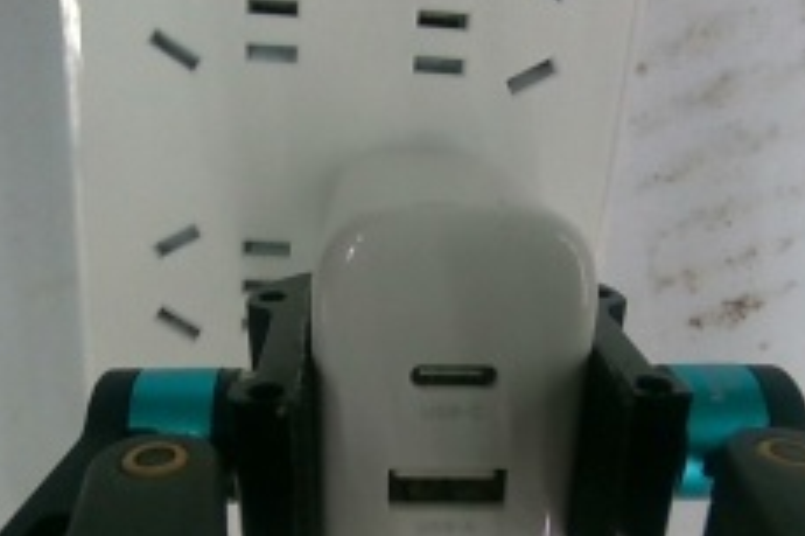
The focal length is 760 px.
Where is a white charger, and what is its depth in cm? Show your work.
Location: (453, 292)
Edge pixels: (320, 387), (579, 387)
Size in pixels = 579 - 320 = 259 px
Actual size ≈ 3.0 cm
Distance from the camera = focal length × actual size / size in pixels = 760 × 3.0 / 259 = 8.8 cm
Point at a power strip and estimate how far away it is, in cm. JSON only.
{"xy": [267, 68], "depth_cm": 11.4}
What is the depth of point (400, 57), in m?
0.11
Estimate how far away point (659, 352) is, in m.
0.16
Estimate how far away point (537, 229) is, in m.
0.08
